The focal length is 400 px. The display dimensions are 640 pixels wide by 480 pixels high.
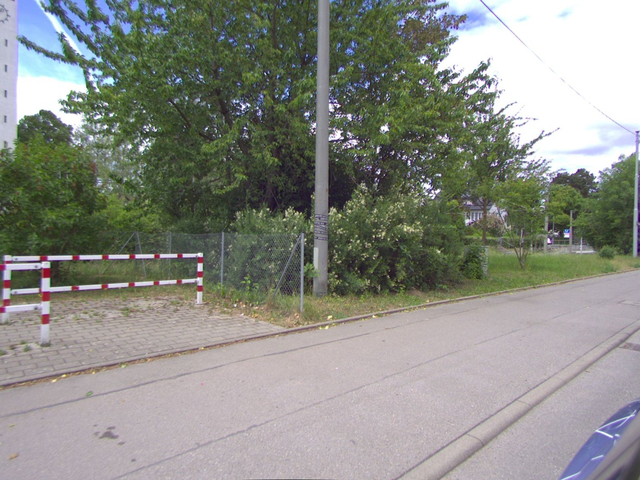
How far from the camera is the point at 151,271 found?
10707mm

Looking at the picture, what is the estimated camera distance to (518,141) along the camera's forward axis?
1871cm

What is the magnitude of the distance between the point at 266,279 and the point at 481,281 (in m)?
7.38

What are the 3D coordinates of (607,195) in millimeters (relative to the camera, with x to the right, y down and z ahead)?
(22497, -3408, 32986)

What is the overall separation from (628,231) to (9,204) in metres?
38.8

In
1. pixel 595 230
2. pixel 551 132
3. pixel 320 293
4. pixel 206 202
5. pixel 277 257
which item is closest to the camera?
pixel 320 293

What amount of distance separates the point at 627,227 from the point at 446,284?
30345 millimetres

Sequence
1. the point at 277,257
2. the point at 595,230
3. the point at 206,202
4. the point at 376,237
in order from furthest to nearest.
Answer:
the point at 595,230
the point at 206,202
the point at 376,237
the point at 277,257

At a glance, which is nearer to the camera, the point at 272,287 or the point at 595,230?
the point at 272,287

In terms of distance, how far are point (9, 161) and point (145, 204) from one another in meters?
4.82

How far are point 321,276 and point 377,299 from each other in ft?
4.47

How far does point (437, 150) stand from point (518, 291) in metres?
4.24

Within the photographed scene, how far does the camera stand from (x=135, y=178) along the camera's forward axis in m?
13.2

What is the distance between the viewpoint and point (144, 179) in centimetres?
1200

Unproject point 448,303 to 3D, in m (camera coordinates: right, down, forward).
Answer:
(2.70, 1.28, 8.66)

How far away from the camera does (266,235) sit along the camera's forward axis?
8.34m

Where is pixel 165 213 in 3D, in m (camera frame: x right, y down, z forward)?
(-5.01, -0.83, 12.50)

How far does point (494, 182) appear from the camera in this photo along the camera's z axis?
1657 cm

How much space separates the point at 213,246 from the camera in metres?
9.76

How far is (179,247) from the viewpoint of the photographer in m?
10.6

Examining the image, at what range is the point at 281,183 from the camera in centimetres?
1188

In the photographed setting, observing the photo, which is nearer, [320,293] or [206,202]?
[320,293]

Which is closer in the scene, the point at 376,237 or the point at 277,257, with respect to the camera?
the point at 277,257
